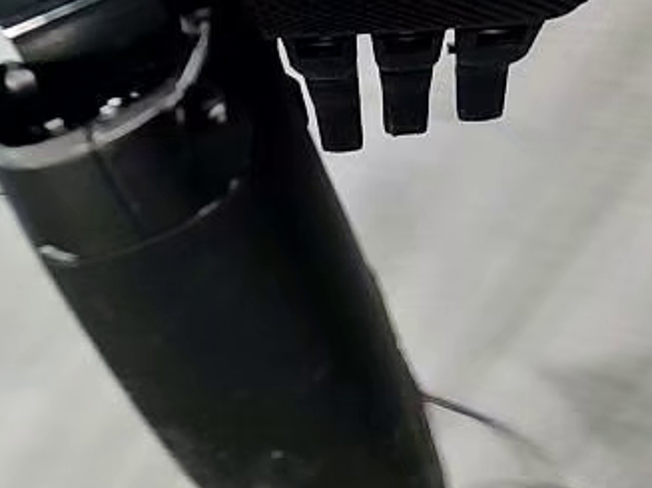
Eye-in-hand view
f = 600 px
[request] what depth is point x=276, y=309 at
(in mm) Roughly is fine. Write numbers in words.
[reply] Seventy millimetres
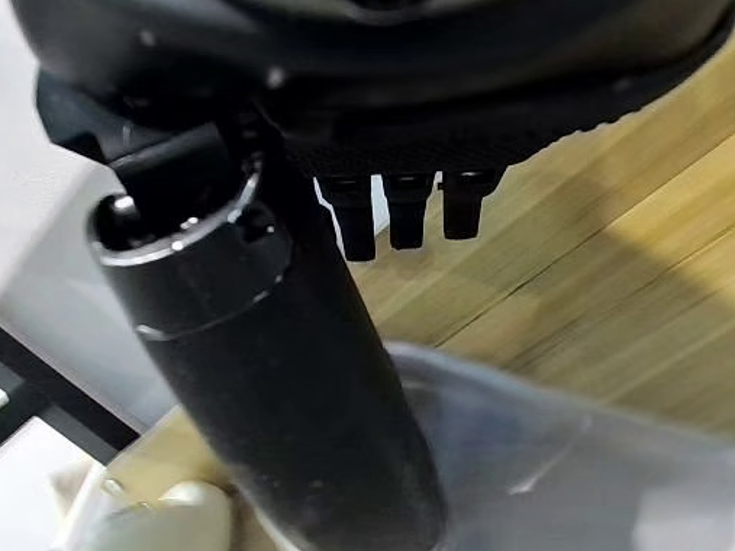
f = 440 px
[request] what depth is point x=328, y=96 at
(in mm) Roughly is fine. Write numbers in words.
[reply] Fifty-two millimetres
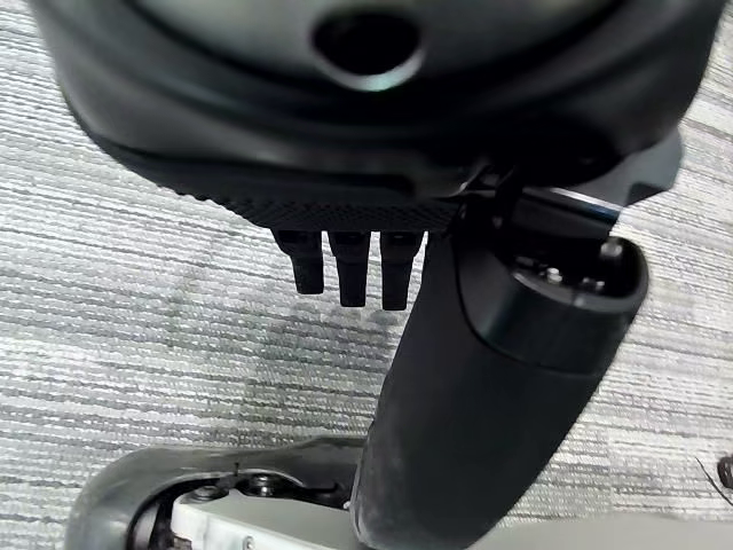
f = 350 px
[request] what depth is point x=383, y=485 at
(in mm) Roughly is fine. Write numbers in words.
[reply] Eighty-four millimetres
